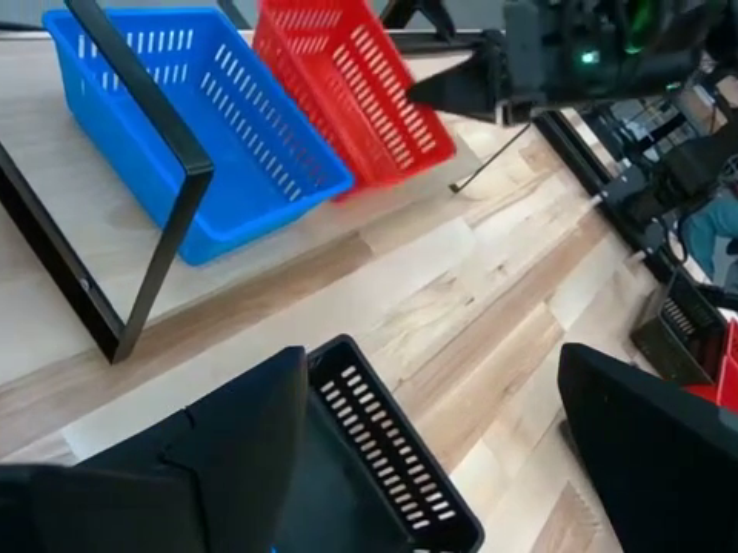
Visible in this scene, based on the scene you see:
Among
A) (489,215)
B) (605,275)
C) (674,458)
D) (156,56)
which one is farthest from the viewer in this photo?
(605,275)

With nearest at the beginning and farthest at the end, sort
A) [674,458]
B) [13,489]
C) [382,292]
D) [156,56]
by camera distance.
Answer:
[13,489], [674,458], [156,56], [382,292]

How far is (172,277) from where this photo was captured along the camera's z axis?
29.6cm

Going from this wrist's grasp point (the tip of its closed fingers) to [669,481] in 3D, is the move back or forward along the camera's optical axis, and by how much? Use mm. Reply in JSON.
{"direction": "back", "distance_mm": 40}

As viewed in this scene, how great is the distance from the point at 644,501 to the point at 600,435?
14mm

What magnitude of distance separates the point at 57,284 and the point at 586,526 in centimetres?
45.4

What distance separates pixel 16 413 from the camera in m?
0.26

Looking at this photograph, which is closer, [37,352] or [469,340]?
[37,352]

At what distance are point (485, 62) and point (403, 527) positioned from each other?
335mm

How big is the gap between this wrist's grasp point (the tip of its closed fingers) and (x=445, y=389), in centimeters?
32.5

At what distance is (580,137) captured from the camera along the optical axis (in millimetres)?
825

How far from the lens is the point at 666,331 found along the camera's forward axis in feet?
1.96

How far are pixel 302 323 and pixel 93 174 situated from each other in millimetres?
168

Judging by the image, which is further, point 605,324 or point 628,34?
point 605,324

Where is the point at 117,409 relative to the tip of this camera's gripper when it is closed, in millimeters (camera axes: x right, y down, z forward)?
(-156, 55, 176)

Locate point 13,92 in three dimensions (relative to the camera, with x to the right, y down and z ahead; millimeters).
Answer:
(-207, -107, 297)

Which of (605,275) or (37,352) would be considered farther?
(605,275)

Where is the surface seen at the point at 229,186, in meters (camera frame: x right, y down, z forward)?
(-0.097, -0.063, 0.352)

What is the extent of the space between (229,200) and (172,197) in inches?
2.54

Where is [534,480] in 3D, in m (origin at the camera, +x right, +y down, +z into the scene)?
(0.144, 0.177, 0.424)

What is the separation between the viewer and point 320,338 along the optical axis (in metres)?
0.38

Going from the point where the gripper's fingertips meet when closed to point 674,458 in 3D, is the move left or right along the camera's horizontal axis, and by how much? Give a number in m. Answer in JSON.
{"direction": "right", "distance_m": 0.029}

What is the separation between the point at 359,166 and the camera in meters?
0.36

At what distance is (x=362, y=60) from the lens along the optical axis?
430 mm

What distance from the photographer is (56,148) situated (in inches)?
11.60

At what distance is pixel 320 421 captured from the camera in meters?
0.34

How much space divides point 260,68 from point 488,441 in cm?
34.2
